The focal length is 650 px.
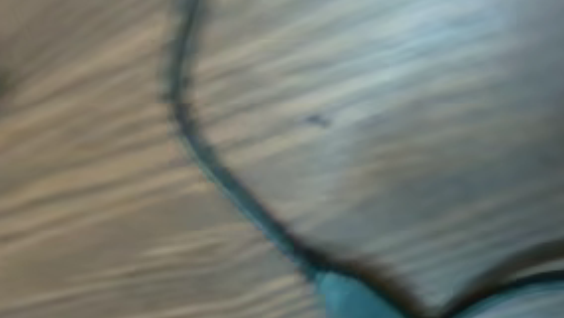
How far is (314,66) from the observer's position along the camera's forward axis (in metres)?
0.183

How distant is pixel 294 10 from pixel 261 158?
0.044 m

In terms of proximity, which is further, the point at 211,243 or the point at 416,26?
the point at 211,243

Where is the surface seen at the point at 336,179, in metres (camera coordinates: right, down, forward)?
(0.016, 0.006, 0.188)

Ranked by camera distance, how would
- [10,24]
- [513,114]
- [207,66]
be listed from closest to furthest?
[513,114]
[207,66]
[10,24]

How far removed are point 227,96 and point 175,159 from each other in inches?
1.11

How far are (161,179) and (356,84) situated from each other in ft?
0.233

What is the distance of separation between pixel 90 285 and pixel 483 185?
141 millimetres

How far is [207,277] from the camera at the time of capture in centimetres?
21.2

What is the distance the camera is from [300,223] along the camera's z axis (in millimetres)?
195

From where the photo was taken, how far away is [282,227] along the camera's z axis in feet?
0.649

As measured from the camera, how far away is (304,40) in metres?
0.182

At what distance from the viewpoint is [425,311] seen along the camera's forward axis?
0.189m

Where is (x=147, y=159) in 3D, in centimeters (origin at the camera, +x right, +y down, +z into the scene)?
(-4.4, 0.1, 20.9)

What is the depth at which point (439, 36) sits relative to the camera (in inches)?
6.69

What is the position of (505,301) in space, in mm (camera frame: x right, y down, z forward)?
(62, 40, 180)

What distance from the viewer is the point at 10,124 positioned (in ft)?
0.735

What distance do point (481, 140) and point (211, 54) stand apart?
8.0cm

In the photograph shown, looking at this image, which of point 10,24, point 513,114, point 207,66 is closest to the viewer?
point 513,114

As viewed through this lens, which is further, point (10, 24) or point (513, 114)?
point (10, 24)

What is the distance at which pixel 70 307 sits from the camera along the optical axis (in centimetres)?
23.5
